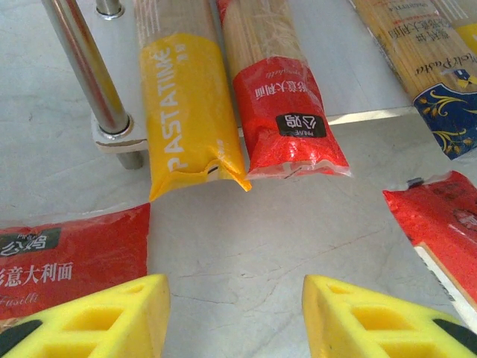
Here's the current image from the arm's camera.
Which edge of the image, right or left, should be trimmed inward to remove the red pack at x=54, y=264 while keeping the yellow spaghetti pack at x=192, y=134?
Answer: left
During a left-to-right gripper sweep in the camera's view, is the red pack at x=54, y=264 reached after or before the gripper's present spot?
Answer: before
